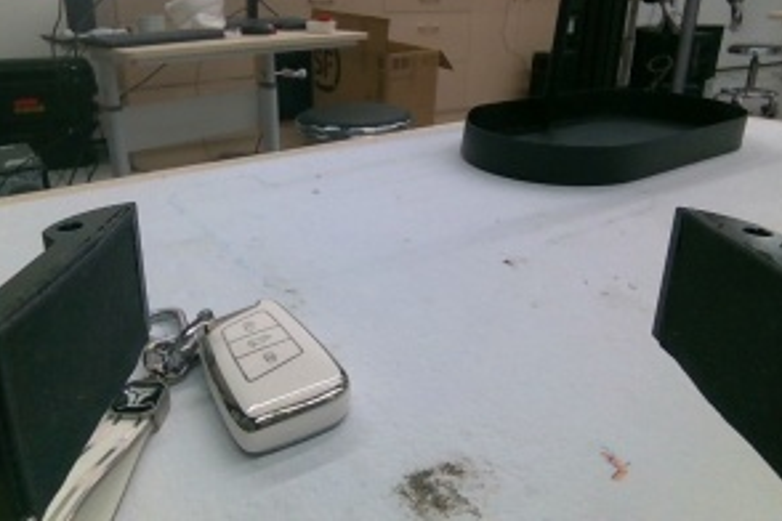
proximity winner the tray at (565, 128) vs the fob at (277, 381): The fob.
